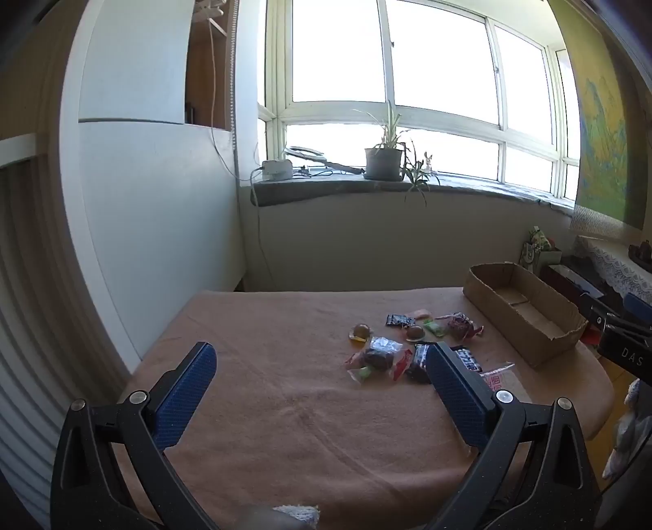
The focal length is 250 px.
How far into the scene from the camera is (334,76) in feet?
4.050

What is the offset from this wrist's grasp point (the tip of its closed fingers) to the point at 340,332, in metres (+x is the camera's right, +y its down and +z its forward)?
(0.032, 0.066, 0.276)

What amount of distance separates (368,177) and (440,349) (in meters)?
0.840

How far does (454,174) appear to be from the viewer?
142.8 centimetres

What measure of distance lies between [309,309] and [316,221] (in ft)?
1.461

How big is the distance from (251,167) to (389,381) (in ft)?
2.972

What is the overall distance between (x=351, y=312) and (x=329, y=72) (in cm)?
153.4

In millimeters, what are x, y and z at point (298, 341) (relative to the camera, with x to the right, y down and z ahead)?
(-36, 112, 389)

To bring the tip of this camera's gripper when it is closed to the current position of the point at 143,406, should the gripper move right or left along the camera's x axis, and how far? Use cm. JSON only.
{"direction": "left", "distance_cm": 5.6}

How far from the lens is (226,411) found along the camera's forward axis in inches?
10.23

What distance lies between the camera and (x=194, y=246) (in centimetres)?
55.0

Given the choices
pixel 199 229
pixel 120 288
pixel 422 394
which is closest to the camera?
pixel 422 394

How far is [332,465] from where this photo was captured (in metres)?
0.199

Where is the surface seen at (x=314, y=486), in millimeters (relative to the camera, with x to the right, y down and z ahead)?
(-7, 210, 177)

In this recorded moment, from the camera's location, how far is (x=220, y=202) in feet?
2.242

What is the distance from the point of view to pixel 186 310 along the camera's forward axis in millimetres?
466

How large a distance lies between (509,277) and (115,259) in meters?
0.794

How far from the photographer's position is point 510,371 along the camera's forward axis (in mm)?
241

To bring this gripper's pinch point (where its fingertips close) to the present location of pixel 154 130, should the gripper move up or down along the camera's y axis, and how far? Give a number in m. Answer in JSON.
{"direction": "up", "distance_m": 0.304}

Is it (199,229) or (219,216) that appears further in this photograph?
(219,216)

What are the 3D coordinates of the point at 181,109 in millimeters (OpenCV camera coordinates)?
(-319, -367, 418)

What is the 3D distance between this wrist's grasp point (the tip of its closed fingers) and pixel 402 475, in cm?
19.6

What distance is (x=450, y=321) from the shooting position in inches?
15.22

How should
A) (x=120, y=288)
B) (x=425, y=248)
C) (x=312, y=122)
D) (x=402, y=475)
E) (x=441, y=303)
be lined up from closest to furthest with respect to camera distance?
(x=402, y=475) → (x=120, y=288) → (x=441, y=303) → (x=425, y=248) → (x=312, y=122)

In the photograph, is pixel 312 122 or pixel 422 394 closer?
pixel 422 394

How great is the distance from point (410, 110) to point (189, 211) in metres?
1.459

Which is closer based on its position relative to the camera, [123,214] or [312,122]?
[123,214]
